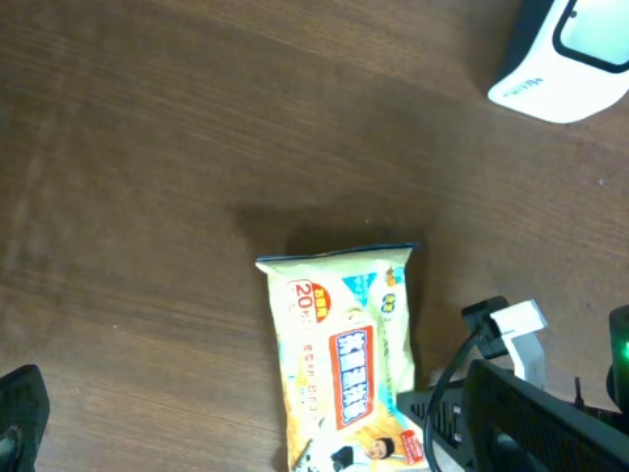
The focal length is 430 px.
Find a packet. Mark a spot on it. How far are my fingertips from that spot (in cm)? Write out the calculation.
Where the fingertips would meet: pixel (253, 387), depth ≈ 9.5 cm
Packet: pixel (337, 290), depth ≈ 34.8 cm
Forward = object depth - fingertip depth = 34.8 - 9.5 = 25.3 cm
Right of the fingertips ≈ 6.6 cm
Down from the fingertips ≈ 1.0 cm
Total distance = sqrt(forward^2 + right^2 + down^2) = sqrt(25.3^2 + 6.6^2 + 1.0^2) = 26.2 cm
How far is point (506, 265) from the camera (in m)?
0.401
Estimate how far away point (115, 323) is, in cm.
37.1
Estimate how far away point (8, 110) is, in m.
0.357
